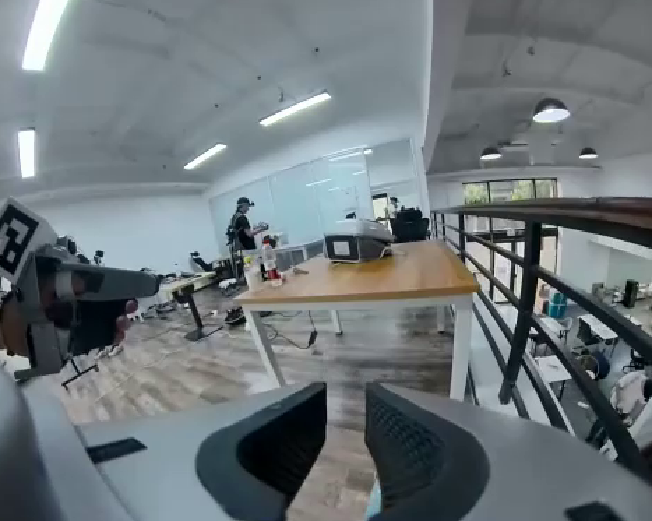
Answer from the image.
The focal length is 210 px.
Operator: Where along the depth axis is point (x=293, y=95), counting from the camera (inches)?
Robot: About 137.3 in.
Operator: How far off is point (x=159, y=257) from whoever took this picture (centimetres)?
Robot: About 441.5 cm.
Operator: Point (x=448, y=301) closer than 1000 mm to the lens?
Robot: Yes.
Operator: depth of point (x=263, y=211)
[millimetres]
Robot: About 4914 mm.
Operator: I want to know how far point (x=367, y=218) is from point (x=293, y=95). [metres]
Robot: About 2.733 m.
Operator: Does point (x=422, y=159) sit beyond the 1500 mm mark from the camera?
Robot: Yes.
